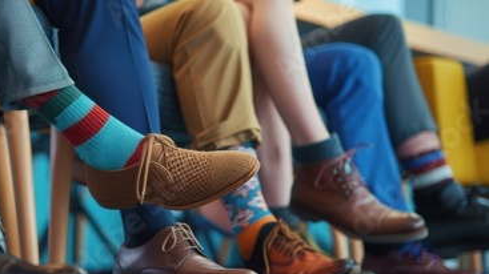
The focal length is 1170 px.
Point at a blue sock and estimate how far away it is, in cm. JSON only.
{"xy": [248, 209], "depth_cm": 215.5}
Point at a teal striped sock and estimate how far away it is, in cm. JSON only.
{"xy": [88, 128], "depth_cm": 173.4}
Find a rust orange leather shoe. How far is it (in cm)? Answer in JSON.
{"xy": [295, 264], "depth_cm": 209.9}
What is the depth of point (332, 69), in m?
2.67
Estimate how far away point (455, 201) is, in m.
2.63
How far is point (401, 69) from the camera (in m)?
2.78
